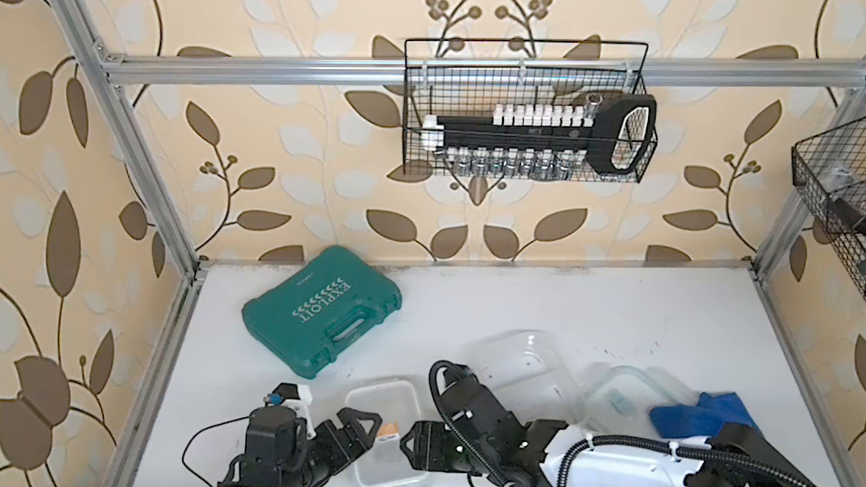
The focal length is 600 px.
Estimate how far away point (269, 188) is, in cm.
112.6
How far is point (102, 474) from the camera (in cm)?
98.0
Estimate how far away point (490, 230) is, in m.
1.203
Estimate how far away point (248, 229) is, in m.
1.203
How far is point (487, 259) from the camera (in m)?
1.258
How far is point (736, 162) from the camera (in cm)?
108.6
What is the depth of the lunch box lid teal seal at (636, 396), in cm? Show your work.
Edge pixels: (577, 396), (695, 396)
True span ~ 19.7 cm
Span in the image = 695 - 577 = 118 px
Distance = focal length * true span / span in the image = 600 * 19.7 / 118 = 100.2 cm
